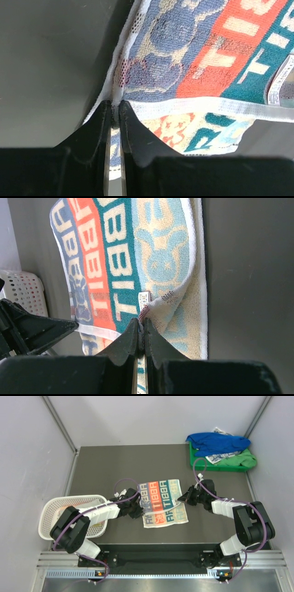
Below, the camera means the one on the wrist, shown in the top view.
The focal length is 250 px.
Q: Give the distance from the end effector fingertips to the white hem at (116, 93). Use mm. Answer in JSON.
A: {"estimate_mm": 8}
